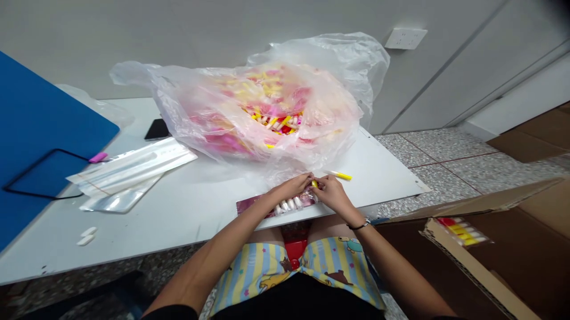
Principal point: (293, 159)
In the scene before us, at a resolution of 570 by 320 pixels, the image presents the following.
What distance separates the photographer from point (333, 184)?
31.5cm

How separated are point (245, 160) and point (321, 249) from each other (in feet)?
1.250

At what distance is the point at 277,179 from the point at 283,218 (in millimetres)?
126

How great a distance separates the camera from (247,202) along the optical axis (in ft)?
1.142

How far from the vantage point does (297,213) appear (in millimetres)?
344

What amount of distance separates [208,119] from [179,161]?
0.705 ft

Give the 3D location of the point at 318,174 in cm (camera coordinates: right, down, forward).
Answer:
(7.7, 6.1, 42.6)

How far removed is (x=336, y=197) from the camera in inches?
11.69

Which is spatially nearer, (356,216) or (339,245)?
(356,216)

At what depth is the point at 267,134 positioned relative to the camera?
1.258 feet

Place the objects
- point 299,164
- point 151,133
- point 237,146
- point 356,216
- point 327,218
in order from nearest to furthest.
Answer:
point 356,216 → point 299,164 → point 237,146 → point 327,218 → point 151,133

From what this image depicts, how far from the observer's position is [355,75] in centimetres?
50.0

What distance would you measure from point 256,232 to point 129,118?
31.03 inches

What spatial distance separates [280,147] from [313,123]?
14.8 centimetres

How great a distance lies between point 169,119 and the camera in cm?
29.0

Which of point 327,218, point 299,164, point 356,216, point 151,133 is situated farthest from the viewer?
point 151,133

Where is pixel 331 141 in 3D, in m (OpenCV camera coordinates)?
(0.105, -0.067, 0.390)

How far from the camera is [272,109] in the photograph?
18.65 inches

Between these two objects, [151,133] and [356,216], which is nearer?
[356,216]

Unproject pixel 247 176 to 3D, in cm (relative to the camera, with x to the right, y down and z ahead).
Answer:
(-13.5, 6.4, 40.4)

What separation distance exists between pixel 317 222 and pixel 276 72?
74.1 cm

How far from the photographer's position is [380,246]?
0.247 m

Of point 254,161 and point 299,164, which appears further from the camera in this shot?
point 254,161
